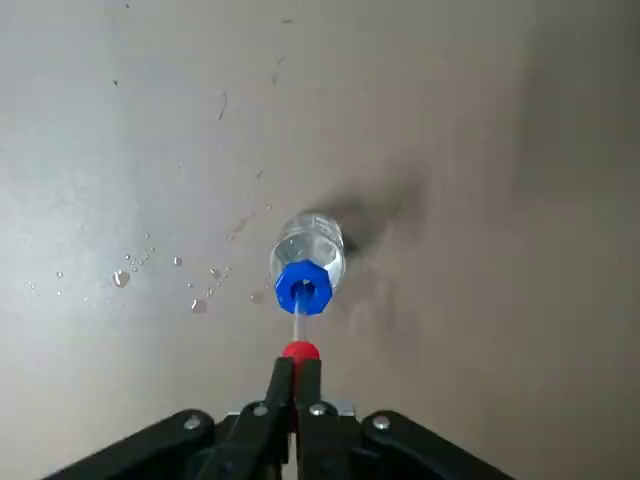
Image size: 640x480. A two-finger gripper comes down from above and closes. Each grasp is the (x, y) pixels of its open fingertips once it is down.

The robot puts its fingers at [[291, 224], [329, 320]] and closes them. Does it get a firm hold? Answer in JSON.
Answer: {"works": true}

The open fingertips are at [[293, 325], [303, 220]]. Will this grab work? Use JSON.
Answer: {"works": true}

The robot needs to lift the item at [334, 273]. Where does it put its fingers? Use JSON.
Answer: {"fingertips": [[262, 272], [354, 274]]}

